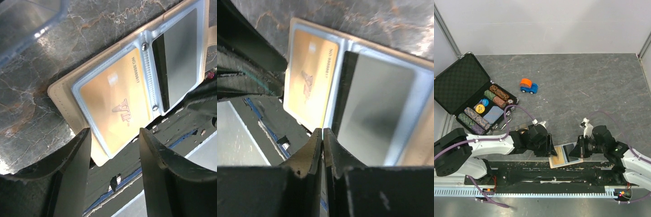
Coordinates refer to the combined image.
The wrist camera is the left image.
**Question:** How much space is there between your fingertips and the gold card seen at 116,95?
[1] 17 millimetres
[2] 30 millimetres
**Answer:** 2

